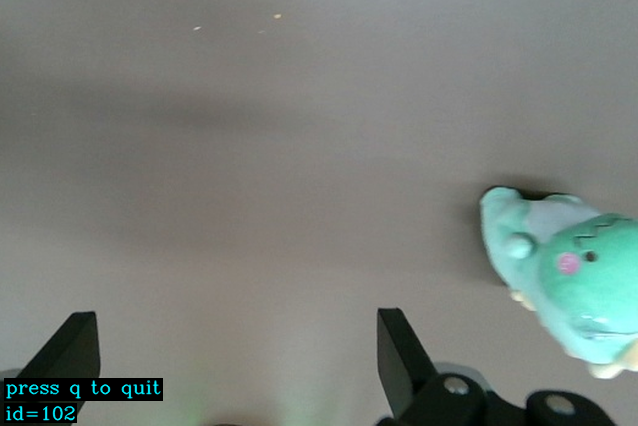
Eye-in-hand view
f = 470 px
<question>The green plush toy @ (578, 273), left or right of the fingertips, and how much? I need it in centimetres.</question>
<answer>25.5 cm right</answer>
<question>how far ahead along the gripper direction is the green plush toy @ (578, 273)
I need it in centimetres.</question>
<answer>19.5 cm</answer>
